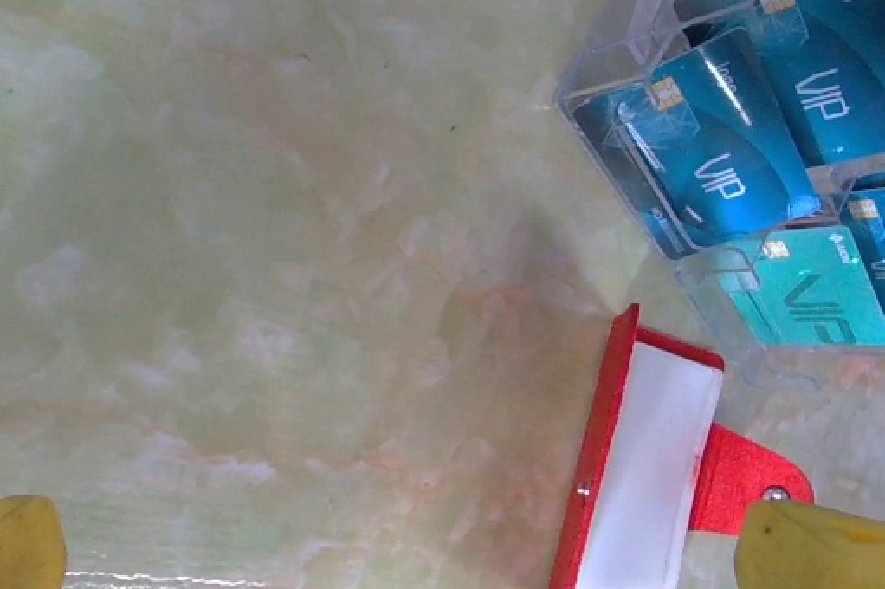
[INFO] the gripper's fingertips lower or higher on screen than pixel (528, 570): higher
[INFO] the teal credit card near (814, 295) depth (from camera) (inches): 11.0
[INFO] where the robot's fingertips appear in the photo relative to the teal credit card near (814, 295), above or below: below
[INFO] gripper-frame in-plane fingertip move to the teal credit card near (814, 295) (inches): right: 6.8; down: 2.8
